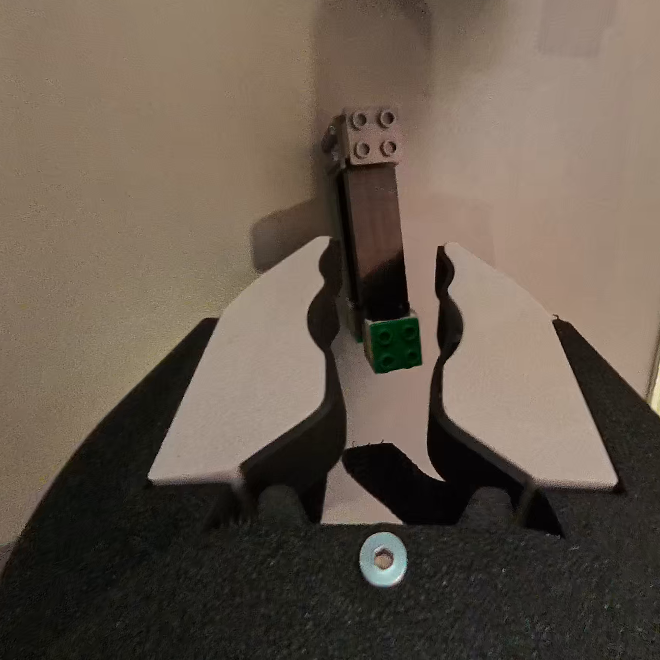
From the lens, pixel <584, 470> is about 0.06 meters away.
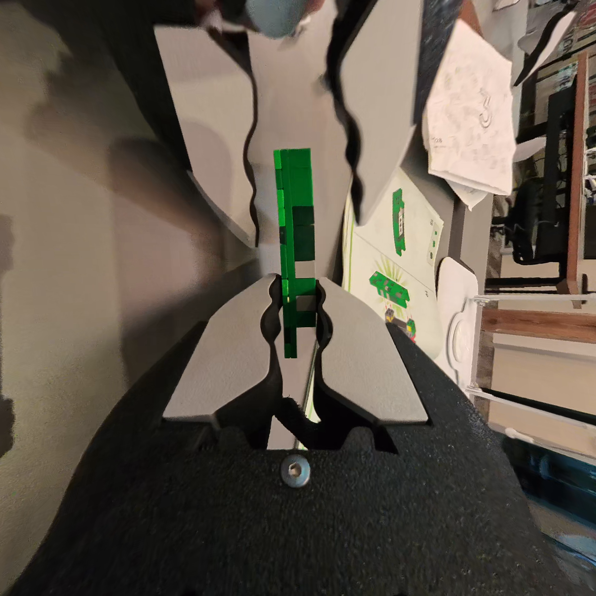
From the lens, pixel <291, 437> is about 0.18 meters away.
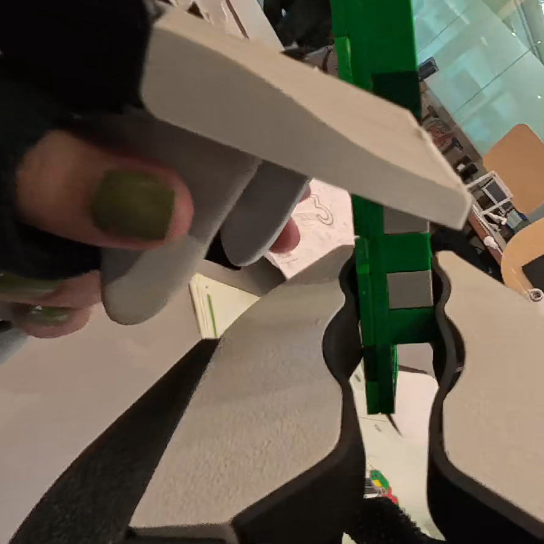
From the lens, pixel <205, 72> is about 0.08 meters away.
